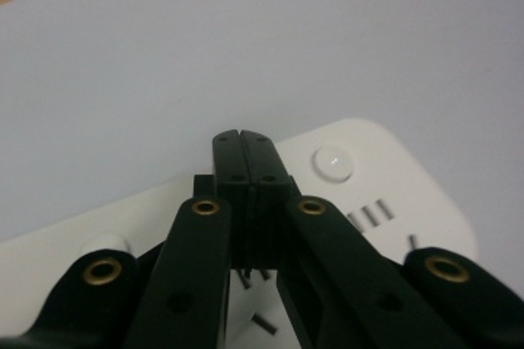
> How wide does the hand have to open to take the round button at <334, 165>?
1.5 cm
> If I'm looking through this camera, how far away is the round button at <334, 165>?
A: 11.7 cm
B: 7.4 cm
A
